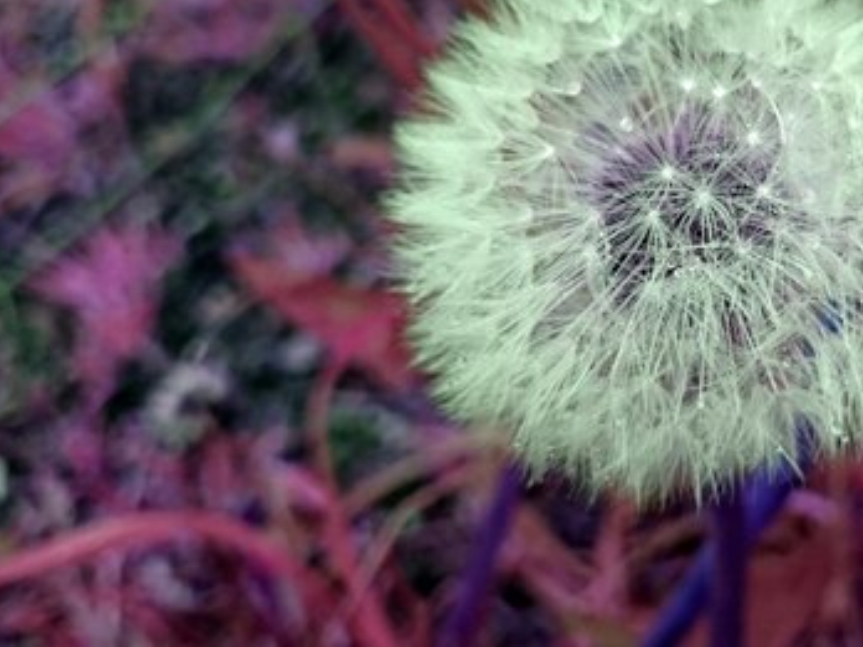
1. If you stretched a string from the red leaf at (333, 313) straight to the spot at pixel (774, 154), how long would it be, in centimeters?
7.5 centimeters.
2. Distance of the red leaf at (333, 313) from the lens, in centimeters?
28.0 centimeters.
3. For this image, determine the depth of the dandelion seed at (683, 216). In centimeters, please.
21.8 centimeters.
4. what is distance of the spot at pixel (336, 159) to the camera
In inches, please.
12.1 inches.
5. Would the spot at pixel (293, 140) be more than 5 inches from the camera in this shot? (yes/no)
Yes.
